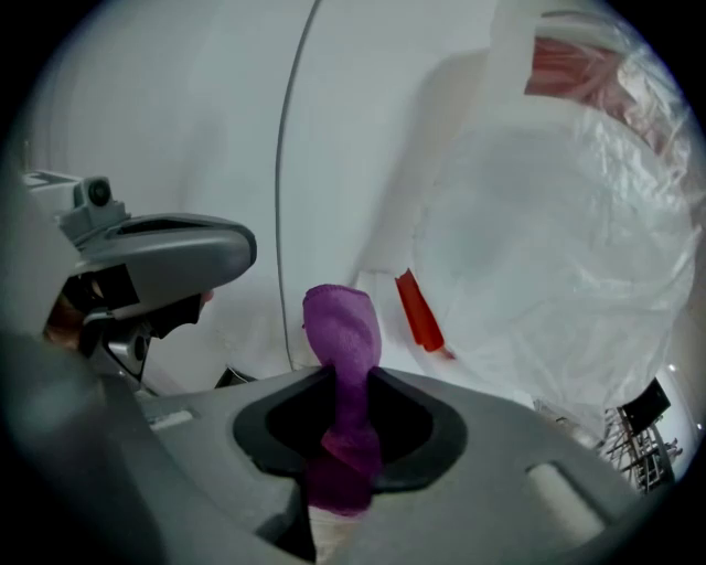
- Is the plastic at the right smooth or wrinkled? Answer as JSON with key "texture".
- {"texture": "wrinkled"}
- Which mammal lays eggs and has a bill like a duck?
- the platypus
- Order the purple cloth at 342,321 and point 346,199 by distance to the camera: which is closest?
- the purple cloth at 342,321
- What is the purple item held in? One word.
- gripper
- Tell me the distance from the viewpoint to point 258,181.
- about 23.4 cm
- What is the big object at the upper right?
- white bin with a clear plastic bag
